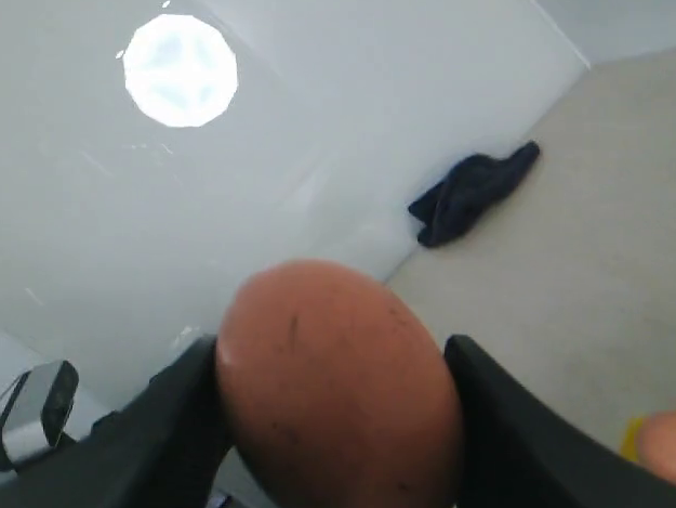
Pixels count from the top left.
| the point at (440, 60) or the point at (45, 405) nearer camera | The point at (45, 405). |
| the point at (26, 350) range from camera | 0.744m. |
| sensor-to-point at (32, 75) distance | 0.624m. |
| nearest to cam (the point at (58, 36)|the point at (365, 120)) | The point at (58, 36). |
